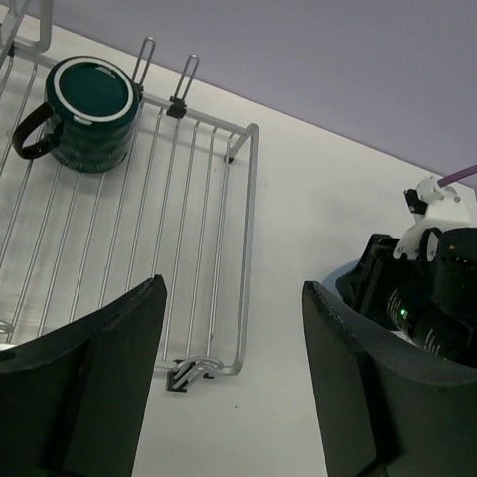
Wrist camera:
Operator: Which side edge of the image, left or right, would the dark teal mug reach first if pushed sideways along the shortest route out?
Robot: Left
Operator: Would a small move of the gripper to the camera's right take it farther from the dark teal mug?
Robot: Yes
